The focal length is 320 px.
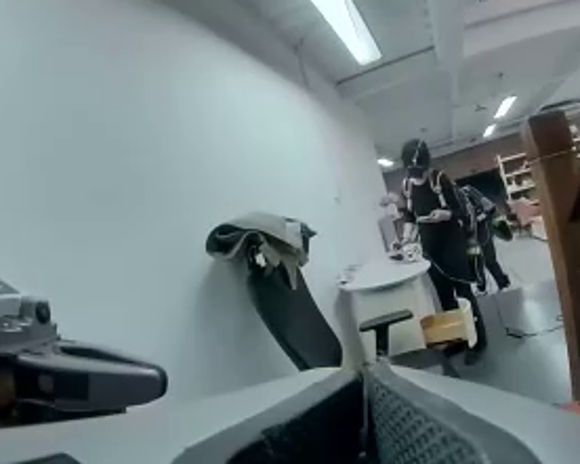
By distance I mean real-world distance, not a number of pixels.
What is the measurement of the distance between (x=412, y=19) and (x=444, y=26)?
12.15 inches

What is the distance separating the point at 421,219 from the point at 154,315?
1675 mm

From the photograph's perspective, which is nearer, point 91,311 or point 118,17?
point 91,311

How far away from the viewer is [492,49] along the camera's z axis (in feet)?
7.870

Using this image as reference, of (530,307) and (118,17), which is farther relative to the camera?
(530,307)

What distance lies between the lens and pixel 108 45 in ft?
3.073

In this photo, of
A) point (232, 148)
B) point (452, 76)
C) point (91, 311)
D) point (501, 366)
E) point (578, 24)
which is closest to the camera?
point (91, 311)

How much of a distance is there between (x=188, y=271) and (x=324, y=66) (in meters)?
2.605

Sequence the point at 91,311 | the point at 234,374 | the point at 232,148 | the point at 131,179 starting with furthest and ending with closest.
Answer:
the point at 232,148 → the point at 234,374 → the point at 131,179 → the point at 91,311

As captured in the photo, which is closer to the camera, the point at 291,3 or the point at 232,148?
the point at 232,148

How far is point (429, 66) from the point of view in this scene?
2.845 metres

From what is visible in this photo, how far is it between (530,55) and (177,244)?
473.2cm

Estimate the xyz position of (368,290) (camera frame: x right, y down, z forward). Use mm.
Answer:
(434, 338, 1736)

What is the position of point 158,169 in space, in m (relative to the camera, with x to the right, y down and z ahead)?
(-0.455, -0.208, 1.074)

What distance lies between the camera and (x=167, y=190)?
3.561 feet

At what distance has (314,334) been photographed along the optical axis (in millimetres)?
1239

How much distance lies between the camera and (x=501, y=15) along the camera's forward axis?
2209 mm

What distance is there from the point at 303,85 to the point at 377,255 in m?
1.757

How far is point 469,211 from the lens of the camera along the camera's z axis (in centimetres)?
192.7

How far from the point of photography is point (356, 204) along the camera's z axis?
9.437 feet

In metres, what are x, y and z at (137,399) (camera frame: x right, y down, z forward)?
(-0.117, 0.125, 0.224)

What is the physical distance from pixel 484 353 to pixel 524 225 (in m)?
4.176

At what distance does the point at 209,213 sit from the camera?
1.244 metres
